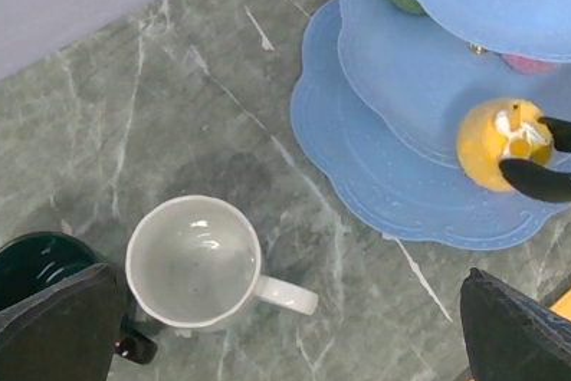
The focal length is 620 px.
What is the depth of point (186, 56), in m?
0.540
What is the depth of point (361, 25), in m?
0.422
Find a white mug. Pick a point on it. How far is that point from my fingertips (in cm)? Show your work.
Where the fingertips would meet: pixel (287, 278), depth ~ 14.9 cm
White mug: pixel (199, 283), depth ~ 47.1 cm
Forward = object depth - fingertip depth = 47.1 - 14.9 = 32.2 cm
Right of the fingertips ~ -8.0 cm
Down from the fingertips ~ 4.2 cm
Total distance = sqrt(forward**2 + right**2 + down**2) = sqrt(32.2**2 + (-8.0)**2 + 4.2**2) = 33.4 cm
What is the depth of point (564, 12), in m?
0.321
